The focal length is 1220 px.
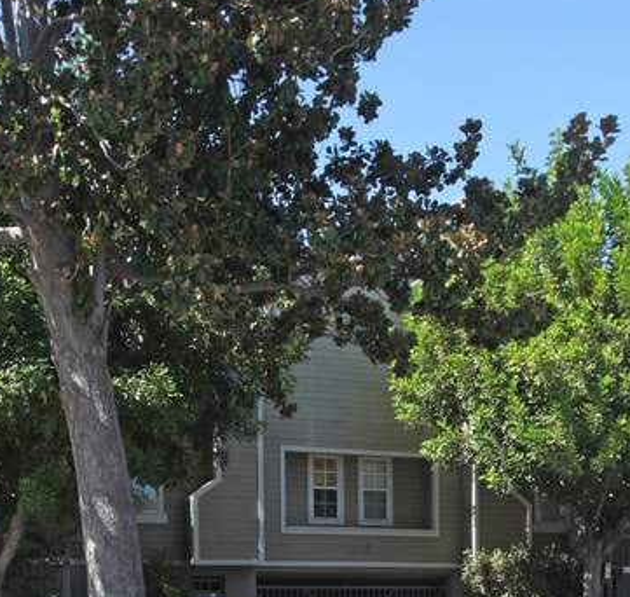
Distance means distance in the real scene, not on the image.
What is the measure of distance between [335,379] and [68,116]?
1132cm

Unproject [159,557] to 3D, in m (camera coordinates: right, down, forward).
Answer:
(-2.45, 4.08, 18.91)

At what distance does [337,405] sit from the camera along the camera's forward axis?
22.7m

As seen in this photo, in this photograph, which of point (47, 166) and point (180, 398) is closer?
point (47, 166)

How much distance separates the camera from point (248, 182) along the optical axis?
12.3 meters

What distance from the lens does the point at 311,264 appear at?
12.0 metres

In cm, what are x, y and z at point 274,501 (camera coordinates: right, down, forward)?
(-73, 369, 2193)

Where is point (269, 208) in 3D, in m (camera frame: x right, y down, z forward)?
(-0.46, -0.91, 12.40)

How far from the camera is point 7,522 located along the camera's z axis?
52.5 ft

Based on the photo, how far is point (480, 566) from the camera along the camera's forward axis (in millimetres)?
22488

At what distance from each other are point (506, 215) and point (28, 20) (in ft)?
17.9

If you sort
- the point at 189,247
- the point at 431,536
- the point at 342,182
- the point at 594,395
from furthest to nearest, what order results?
the point at 431,536
the point at 594,395
the point at 342,182
the point at 189,247

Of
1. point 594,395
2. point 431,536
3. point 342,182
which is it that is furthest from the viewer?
point 431,536

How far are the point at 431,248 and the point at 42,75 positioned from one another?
4.12 m

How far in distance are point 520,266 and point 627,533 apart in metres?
7.21

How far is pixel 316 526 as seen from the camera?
22.4 m

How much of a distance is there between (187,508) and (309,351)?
3.56 metres

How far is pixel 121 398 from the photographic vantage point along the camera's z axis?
13.8 meters

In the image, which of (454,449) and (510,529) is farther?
(510,529)

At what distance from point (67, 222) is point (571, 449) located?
29.1ft

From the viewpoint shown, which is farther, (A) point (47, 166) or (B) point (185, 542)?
(B) point (185, 542)

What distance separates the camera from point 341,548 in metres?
22.4

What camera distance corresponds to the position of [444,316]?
41.3ft
